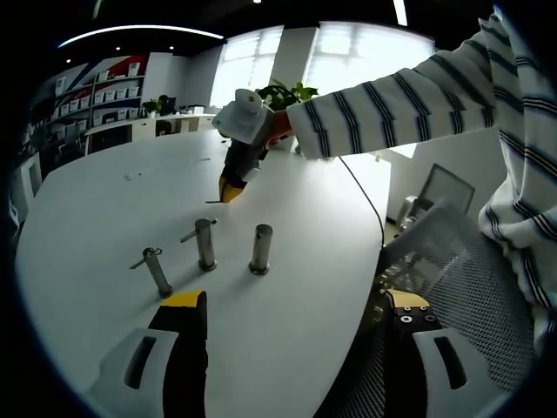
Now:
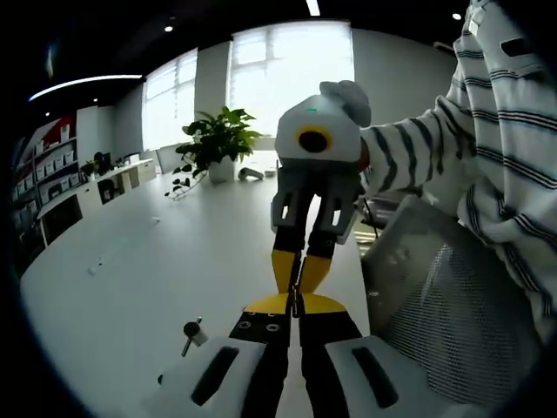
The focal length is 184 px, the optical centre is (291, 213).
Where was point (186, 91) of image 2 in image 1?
[265, 62]
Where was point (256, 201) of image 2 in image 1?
[304, 172]
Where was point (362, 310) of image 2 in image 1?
[365, 289]
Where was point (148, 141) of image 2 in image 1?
[216, 98]
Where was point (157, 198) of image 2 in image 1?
[212, 142]
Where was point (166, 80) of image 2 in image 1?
[247, 47]
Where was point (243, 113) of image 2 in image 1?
[315, 93]
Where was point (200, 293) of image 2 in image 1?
[222, 218]
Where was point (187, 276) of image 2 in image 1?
[217, 203]
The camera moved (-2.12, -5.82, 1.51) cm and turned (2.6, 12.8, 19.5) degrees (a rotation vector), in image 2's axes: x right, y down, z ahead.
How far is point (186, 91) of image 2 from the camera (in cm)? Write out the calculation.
Match in image 1: (265, 62)
Lens distortion: too large to triangulate
Estimated depth: about 229.6 cm
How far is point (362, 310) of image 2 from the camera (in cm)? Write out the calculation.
Match in image 1: (365, 289)
Lens distortion: too large to triangulate
Estimated depth: about 23.3 cm
